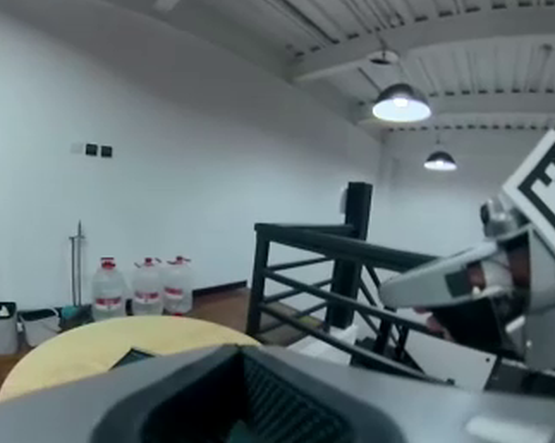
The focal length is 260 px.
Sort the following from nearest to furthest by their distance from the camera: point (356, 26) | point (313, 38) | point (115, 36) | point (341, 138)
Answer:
point (115, 36) < point (356, 26) < point (313, 38) < point (341, 138)

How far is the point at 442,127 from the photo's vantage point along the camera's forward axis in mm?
5070

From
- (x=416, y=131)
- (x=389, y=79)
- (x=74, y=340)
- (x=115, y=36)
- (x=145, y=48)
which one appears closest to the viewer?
(x=74, y=340)

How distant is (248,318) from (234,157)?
1.791 m

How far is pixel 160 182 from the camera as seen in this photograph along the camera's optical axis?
2005 millimetres

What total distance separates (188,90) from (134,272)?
64.85 inches

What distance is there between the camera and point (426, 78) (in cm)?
308.7

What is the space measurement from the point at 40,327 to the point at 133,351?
4.914ft

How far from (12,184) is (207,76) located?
1862mm

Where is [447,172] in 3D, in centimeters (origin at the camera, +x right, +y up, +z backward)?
(362.7, 101.7, -510.6)

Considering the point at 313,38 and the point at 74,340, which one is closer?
the point at 74,340

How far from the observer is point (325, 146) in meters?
3.856

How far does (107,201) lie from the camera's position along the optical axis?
1.683 m

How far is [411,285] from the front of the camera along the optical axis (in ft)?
0.596

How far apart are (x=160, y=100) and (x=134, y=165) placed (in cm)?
59.8

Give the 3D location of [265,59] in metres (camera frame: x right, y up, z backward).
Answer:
(-0.085, 1.810, -2.609)

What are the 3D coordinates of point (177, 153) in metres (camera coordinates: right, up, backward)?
(-0.852, 0.598, -2.079)

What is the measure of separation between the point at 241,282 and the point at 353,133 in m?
3.294

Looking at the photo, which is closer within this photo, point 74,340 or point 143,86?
point 74,340

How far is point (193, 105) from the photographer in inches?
83.22

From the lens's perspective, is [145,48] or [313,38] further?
[313,38]

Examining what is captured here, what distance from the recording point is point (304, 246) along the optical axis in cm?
107.7

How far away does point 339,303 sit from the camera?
3.179ft
